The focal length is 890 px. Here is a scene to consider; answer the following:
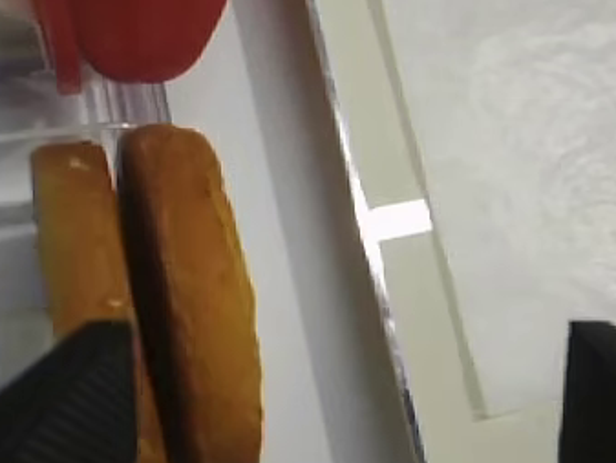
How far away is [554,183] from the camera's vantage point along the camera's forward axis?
0.33m

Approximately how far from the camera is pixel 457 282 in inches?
12.25

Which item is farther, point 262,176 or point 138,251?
point 262,176

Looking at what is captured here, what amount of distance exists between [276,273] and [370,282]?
0.106 ft

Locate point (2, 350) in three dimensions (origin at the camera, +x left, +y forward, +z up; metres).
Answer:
(0.092, 0.279, -0.035)

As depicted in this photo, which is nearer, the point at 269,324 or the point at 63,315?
the point at 63,315

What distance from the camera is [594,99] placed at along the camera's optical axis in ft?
1.11

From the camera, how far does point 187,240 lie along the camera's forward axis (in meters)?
0.20

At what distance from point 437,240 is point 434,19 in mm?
85

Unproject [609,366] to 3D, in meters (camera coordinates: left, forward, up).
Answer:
(-0.034, 0.101, -0.015)

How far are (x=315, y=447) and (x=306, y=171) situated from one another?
9.2 cm

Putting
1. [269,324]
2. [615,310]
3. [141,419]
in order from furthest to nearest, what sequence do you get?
[615,310], [269,324], [141,419]

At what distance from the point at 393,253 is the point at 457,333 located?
0.04 metres

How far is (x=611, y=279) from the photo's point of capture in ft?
1.06

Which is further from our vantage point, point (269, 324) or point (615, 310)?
point (615, 310)

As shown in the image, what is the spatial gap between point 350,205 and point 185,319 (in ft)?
0.42

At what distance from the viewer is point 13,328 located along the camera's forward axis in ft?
0.92

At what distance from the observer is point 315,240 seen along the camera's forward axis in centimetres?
30.7

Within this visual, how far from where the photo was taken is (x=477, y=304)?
0.31 meters

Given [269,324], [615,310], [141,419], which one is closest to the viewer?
[141,419]

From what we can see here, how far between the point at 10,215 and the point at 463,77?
165mm

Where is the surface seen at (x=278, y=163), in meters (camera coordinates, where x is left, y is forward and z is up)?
(0.010, 0.310, 0.024)

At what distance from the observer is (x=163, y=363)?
0.20 metres
